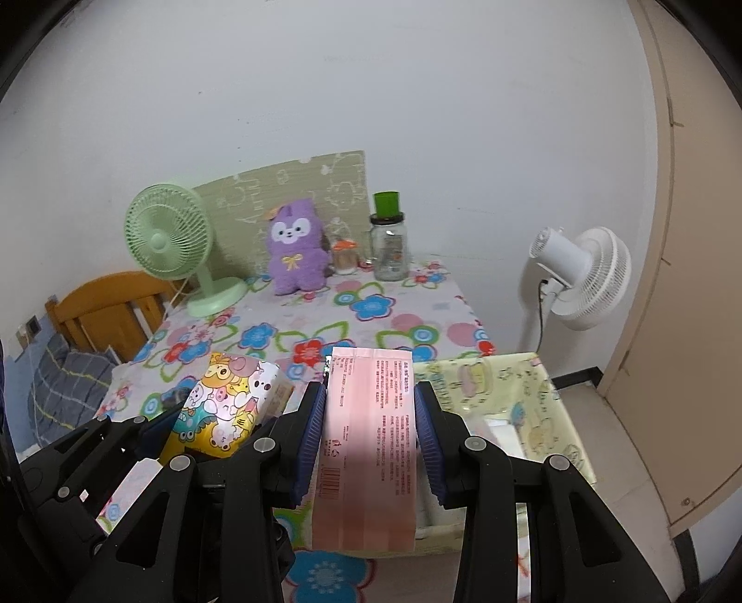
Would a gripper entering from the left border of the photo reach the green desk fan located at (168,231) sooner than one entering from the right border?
yes
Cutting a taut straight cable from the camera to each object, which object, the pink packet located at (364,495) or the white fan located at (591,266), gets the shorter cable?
the pink packet
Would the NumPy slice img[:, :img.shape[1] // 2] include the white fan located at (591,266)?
no
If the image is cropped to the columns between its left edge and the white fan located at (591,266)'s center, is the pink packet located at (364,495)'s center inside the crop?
yes
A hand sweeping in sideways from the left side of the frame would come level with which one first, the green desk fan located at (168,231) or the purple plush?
the green desk fan
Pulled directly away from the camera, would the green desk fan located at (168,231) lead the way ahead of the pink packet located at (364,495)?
yes
